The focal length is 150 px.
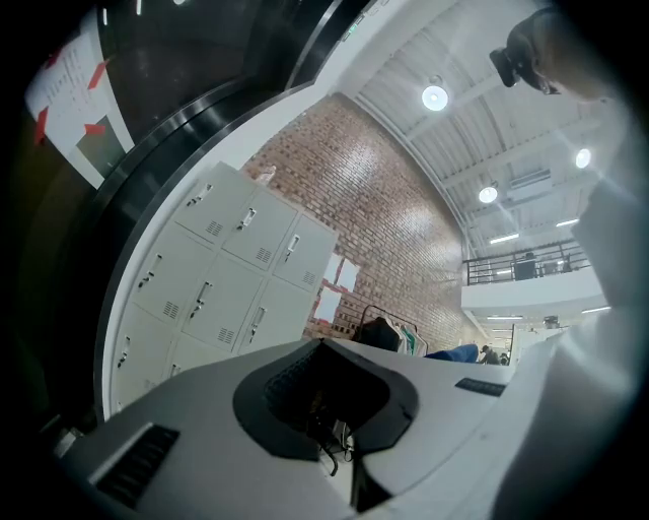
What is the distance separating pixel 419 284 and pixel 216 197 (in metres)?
2.66

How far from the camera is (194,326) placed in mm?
546

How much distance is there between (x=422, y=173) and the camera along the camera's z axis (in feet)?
10.73

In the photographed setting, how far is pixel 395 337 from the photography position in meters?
1.16

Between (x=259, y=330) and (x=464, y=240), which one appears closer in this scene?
(x=259, y=330)

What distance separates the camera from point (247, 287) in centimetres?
70.5

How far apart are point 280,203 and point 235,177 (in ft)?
1.01

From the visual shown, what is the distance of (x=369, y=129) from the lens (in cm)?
243.0

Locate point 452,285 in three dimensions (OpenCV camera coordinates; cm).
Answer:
(308.6, 62.6, 302.7)

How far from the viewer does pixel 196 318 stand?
55.8 cm

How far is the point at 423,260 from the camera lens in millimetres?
2365

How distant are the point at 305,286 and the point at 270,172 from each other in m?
0.75

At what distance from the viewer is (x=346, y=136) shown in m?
2.00

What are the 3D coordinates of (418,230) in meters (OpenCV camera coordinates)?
(1.677, -0.534, 2.461)

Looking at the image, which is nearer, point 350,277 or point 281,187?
point 281,187

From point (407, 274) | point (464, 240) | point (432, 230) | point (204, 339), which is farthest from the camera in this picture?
point (464, 240)

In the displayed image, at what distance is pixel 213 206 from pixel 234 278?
1.297ft

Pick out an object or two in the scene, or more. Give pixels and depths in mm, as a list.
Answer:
- lockers (218, 295): 631 mm
